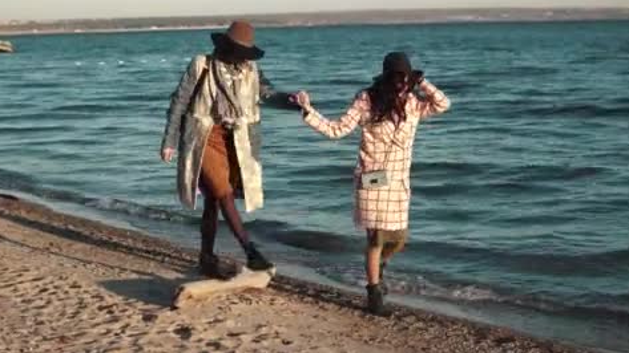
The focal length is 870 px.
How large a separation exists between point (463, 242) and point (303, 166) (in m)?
5.14

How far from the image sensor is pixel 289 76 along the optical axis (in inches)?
1653

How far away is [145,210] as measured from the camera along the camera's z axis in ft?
33.9

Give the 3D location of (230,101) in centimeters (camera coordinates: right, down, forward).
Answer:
(-55, -49, 565)

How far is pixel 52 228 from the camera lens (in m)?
8.81

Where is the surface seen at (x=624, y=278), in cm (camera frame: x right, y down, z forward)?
(267, 88, 756)

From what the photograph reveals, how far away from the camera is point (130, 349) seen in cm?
462

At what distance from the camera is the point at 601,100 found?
2451 cm

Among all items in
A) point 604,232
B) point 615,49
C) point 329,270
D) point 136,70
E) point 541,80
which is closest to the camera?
point 329,270

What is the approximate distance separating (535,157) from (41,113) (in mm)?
14270

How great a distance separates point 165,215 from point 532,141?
9148 millimetres

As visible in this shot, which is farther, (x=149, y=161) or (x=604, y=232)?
(x=149, y=161)

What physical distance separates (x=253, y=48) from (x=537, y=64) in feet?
135

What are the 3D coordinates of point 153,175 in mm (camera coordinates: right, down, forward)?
(-2370, -10, 12740)

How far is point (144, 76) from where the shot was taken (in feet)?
141

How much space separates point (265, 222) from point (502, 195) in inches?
130

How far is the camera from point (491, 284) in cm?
733

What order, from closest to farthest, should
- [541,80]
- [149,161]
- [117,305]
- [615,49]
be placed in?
1. [117,305]
2. [149,161]
3. [541,80]
4. [615,49]

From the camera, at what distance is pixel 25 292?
5.73 meters

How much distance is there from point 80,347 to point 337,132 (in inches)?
76.6

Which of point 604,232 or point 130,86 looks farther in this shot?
point 130,86

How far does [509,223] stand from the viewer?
31.6 ft

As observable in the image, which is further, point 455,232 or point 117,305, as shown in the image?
point 455,232
